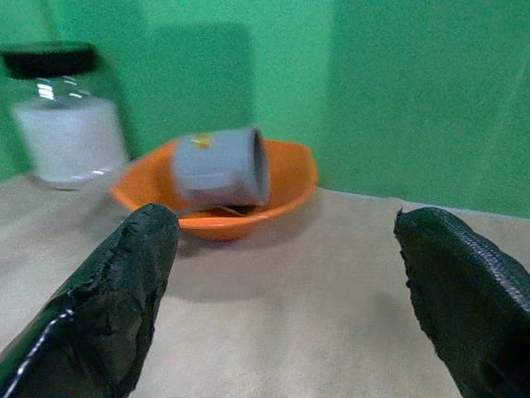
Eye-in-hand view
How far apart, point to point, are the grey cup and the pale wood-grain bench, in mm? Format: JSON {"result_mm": 148}
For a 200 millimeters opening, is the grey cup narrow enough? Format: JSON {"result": true}
